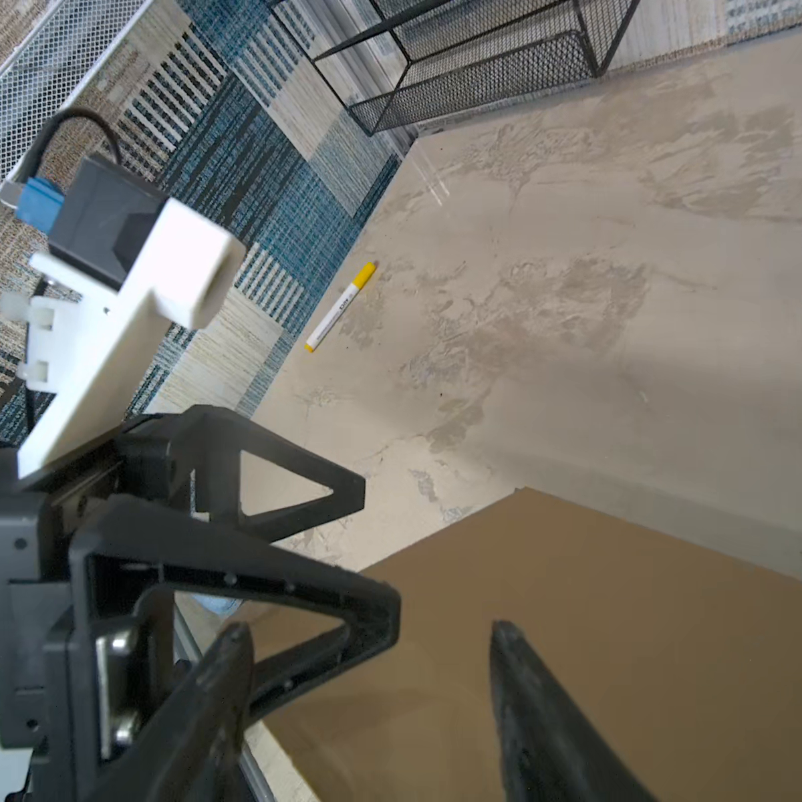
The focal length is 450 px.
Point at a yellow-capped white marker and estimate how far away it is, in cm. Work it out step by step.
Pixel: (340, 305)
Endpoints: (306, 349), (374, 262)
Span in the image = sqrt((374 - 306)**2 + (349 - 262)**2) = 110 px
True span ~ 14.2 cm
Distance from the camera = focal length * true span / span in the image = 450 * 14.2 / 110 = 58.1 cm
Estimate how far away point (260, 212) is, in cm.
65.9
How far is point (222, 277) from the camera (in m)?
0.15
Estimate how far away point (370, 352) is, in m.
0.54
